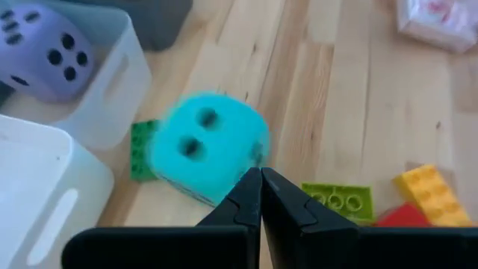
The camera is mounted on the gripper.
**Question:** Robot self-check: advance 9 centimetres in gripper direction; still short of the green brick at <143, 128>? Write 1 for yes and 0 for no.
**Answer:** 1

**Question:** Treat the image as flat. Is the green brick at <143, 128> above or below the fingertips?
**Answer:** The green brick at <143, 128> appears above the fingertips in the image.

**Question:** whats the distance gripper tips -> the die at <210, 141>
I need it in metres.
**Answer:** Approximately 0.080 metres.

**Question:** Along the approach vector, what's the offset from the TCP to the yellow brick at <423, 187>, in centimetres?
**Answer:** Roughly 9.2 centimetres.

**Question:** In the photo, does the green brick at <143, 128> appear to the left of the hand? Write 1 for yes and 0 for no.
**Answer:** 1

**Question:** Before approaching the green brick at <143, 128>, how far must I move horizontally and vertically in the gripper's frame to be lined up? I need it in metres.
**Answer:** You'd move 0.116 metres left and 0.026 metres down.

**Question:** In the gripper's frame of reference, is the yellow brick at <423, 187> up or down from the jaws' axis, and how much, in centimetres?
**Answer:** Go 6.2 centimetres down.

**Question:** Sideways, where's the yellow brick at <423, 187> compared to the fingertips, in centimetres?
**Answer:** Around 15.6 centimetres right.

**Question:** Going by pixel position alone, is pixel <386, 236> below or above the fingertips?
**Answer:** In the frame, pixel <386, 236> is below the fingertips.

